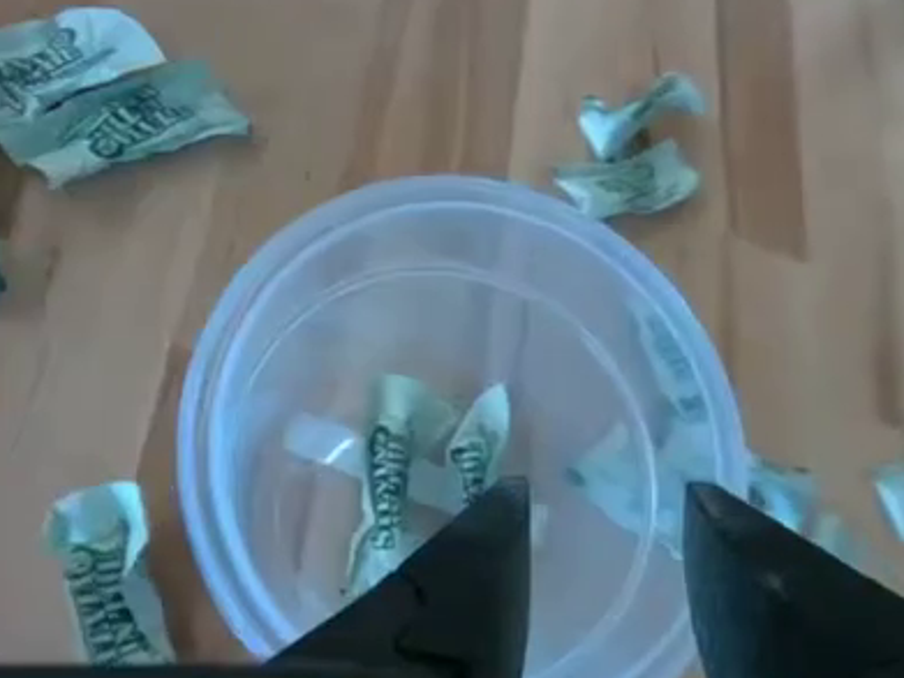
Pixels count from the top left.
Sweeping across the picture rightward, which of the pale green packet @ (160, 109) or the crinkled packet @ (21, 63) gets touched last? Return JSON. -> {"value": "the pale green packet"}
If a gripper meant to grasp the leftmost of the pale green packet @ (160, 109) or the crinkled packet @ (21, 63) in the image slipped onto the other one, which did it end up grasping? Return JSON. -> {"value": "the pale green packet"}
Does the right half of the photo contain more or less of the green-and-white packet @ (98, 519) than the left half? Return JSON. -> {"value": "less"}
